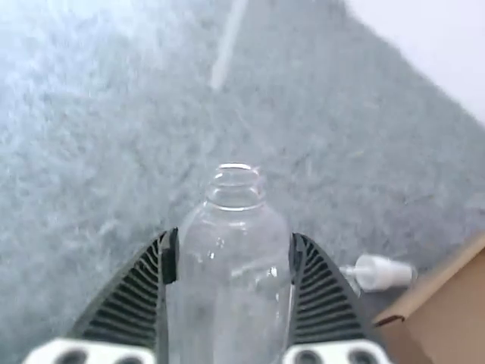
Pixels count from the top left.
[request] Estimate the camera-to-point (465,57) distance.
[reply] 407 millimeters
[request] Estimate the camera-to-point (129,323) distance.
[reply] 85 millimeters
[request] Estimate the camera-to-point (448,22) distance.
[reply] 402 millimeters
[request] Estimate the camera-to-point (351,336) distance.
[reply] 83 millimeters
